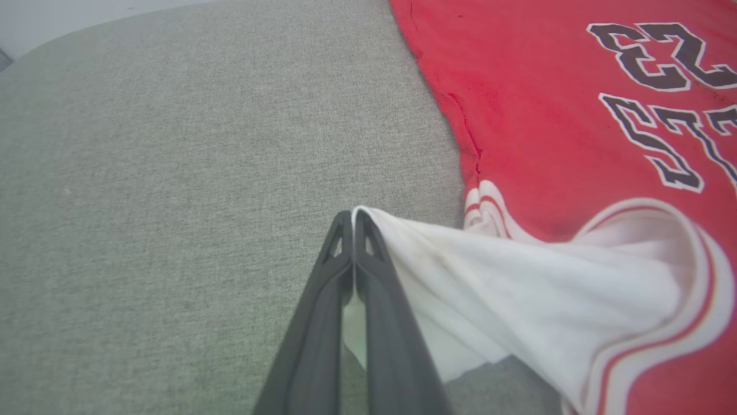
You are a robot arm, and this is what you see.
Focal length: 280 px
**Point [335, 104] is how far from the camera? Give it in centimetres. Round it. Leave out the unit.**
17

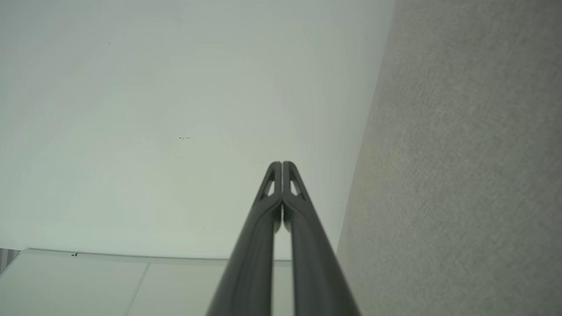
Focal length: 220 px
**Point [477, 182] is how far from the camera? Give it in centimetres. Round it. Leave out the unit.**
15

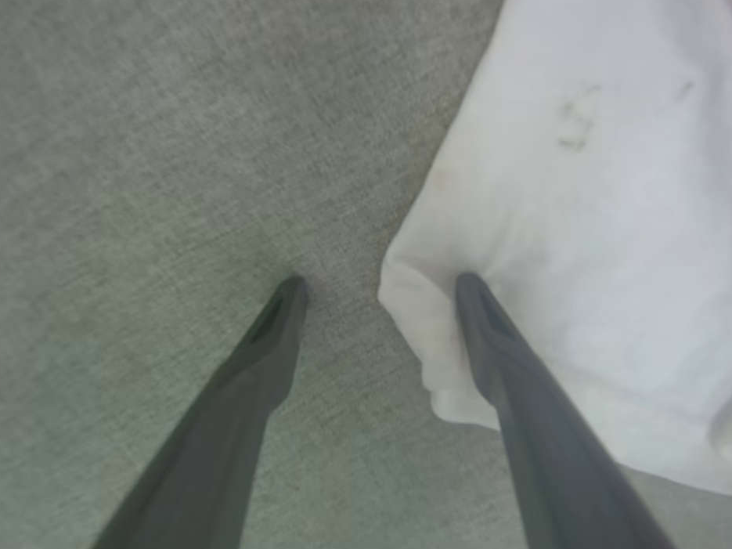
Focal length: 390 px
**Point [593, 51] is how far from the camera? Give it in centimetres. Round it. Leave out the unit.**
7

